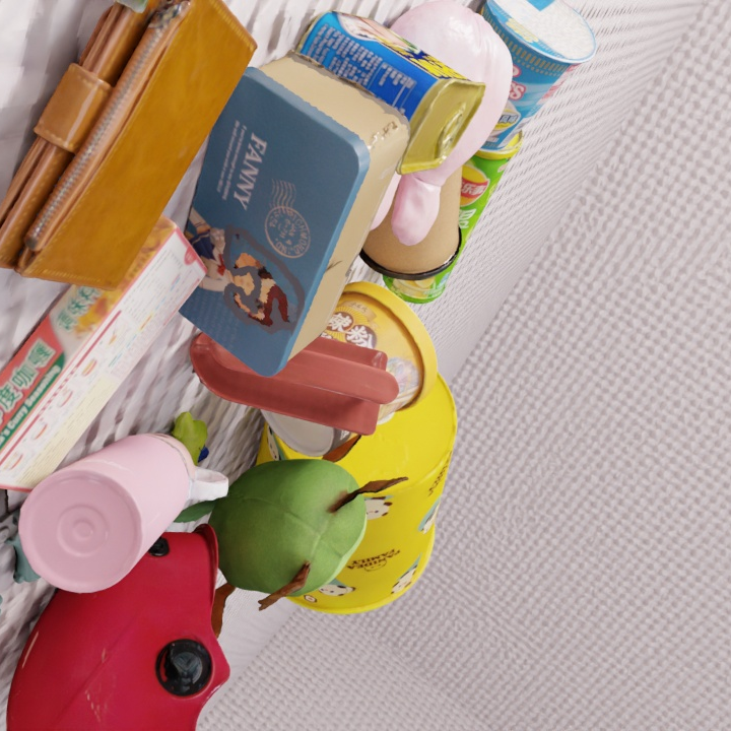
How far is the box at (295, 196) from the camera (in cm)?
50.7
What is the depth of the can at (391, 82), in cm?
52.9
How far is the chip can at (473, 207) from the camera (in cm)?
93.0
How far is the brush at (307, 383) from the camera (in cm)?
65.0
